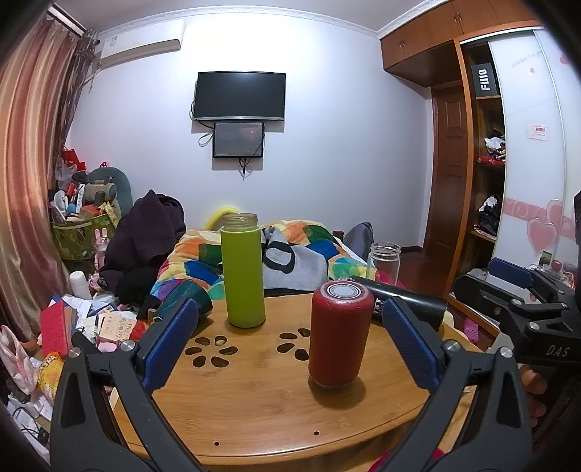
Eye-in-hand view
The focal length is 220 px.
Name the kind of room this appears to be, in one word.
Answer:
Bedroom
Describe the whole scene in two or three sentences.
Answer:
A gripper with dark padded jaws reaches over a table holding a few upright and toppled containers. Behind it is a bed with a patterned cover, and two dark screens are mounted on the pale wall. Clutter is piled on the left, and open shelves and a wardrobe stand on the right.
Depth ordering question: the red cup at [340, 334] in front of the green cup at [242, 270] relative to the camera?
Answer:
yes
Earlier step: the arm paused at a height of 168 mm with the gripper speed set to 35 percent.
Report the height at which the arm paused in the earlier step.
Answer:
168 mm
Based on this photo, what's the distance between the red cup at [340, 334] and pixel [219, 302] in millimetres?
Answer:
304
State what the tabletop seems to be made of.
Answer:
The tabletop seems to be made of wood.
